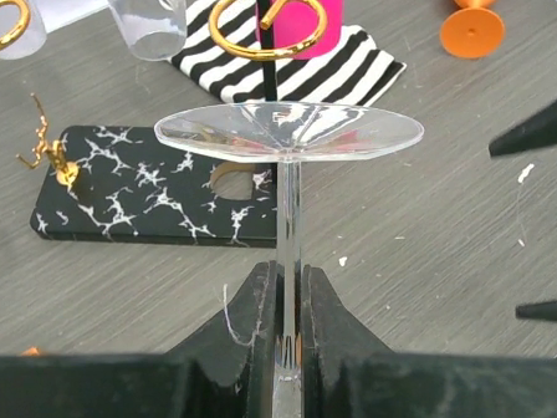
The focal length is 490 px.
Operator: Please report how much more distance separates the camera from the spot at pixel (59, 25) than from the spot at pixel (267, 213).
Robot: Roughly 197 mm.
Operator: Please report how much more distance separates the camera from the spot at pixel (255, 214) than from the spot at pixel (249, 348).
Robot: Roughly 405 mm.
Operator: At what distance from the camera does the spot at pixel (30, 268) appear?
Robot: Roughly 489 mm.
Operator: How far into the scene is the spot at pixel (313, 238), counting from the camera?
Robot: Roughly 497 mm.
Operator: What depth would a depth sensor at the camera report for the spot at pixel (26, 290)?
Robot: Roughly 476 mm.
